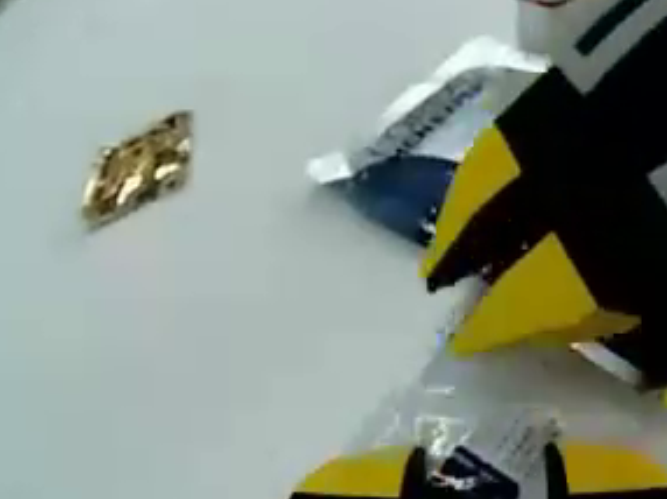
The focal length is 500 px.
The gold foil packet near 138,164 appears at a camera distance of 23.7 cm.
Out of the surface at 201,343 and the surface at 222,113, closest to the camera is the surface at 201,343.
Measured point to point, the surface at 222,113 and the white table near 138,409 are 14.9 cm apart.
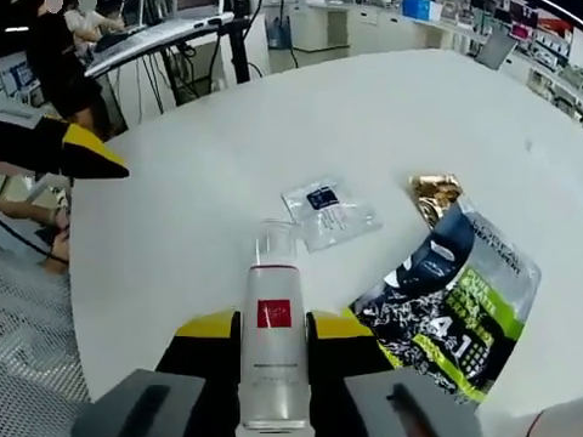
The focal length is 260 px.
The surface at 305,132 appears at a camera distance of 28.5 cm.
Out of the surface at 220,146 and the surface at 452,220, closest to the camera is the surface at 452,220.
Measured point to point, the surface at 220,146 and the surface at 176,102 are 145.6 cm apart.
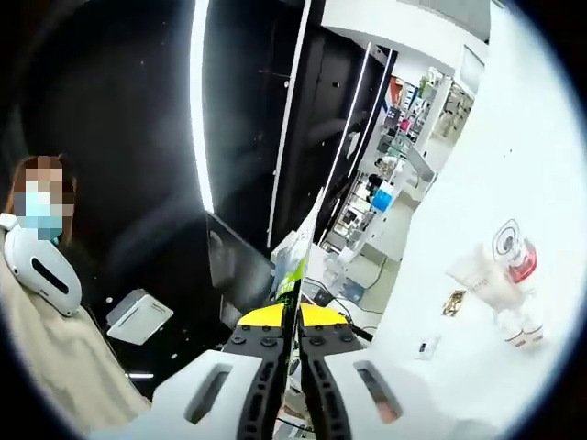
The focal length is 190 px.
The surface at 138,165 appears at a camera distance of 145.3 cm.
Out of the surface at 315,61 and the surface at 378,84, closest to the camera is the surface at 315,61.
Measured point to point, the surface at 174,291 and the surface at 138,165 are 212.2 cm apart.
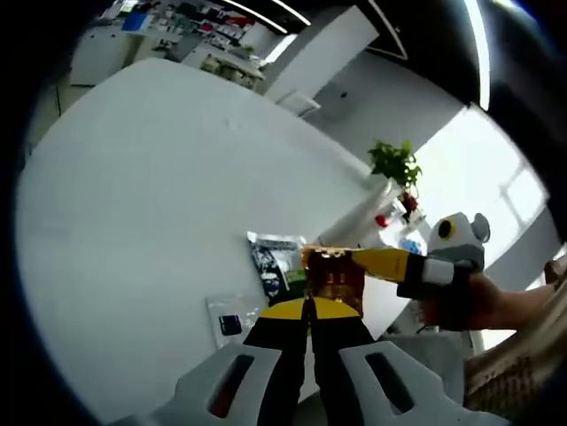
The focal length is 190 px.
The green plant near 395,163 appears at a camera distance of 93.1 cm.
Out of the white table near 151,195 and the dark printed sachet near 276,262, closest to the camera is the white table.
Measured point to point, the green plant near 395,163 and the red-based bottle near 384,218 are 80.3 cm apart.
